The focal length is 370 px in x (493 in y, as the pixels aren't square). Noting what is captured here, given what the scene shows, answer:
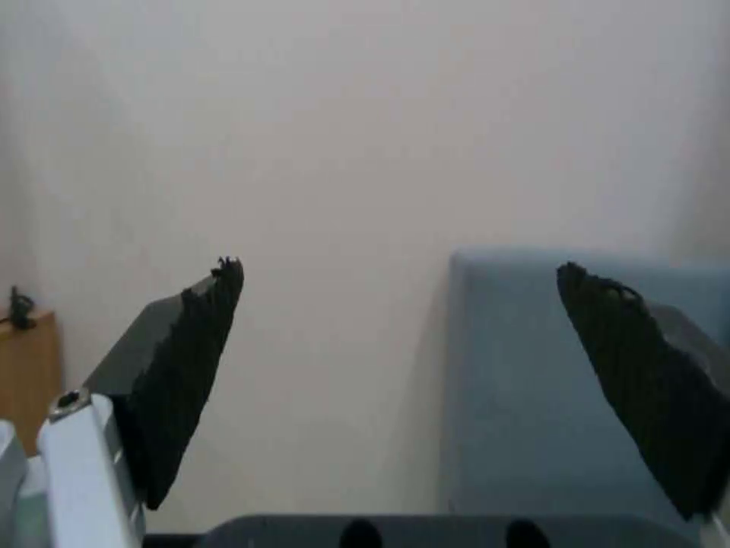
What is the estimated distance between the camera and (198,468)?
82.9cm

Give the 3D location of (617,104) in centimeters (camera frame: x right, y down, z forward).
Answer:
(54.1, -27.5, 79.0)

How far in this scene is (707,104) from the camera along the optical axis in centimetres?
79.8

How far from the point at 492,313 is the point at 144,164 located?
0.73 metres

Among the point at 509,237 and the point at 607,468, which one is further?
the point at 509,237

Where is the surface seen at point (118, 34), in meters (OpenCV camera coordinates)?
(-0.494, -0.360, 0.732)

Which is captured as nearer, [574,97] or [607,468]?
[607,468]

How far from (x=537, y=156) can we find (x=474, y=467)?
0.50 meters

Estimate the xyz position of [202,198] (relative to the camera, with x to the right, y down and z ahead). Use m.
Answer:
(-0.342, -0.121, 0.773)

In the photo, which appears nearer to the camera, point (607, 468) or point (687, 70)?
point (607, 468)

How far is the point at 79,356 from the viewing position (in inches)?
31.08

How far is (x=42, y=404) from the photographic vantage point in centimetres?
73.2

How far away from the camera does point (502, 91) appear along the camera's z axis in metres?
0.78

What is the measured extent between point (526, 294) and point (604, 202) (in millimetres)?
316

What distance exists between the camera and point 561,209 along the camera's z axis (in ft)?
2.66

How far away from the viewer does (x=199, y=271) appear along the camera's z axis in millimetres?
789

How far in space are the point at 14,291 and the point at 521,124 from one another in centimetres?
109.7

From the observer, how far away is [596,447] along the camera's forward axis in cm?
65.6

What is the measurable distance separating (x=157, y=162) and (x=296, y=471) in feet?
1.93

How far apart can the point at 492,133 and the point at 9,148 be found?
991 mm

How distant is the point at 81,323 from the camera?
0.78 m
